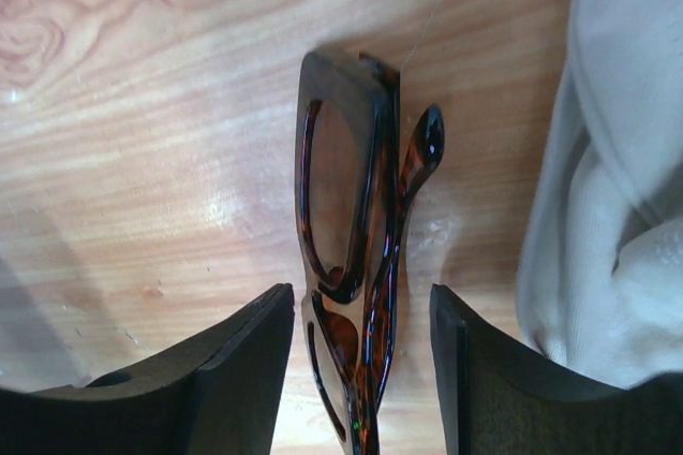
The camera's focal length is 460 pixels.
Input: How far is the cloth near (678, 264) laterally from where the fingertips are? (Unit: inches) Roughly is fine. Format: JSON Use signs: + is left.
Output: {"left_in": -3}
